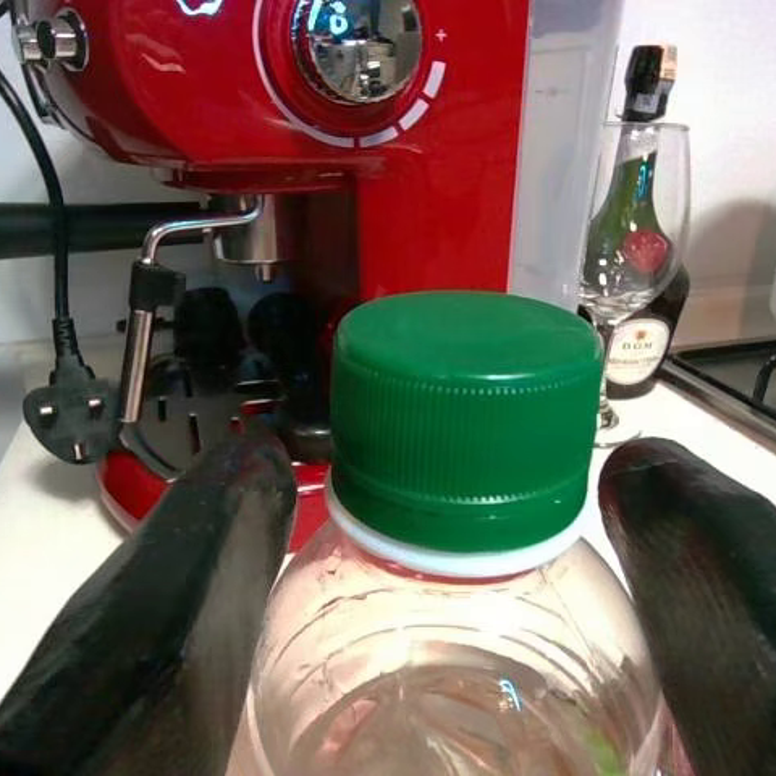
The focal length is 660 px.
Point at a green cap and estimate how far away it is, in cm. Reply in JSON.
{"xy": [461, 425], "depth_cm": 6.4}
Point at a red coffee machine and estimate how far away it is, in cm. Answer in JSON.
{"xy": [314, 146], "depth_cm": 24.5}
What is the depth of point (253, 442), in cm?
8.3
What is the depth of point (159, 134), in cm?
22.8
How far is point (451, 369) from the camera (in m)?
0.06
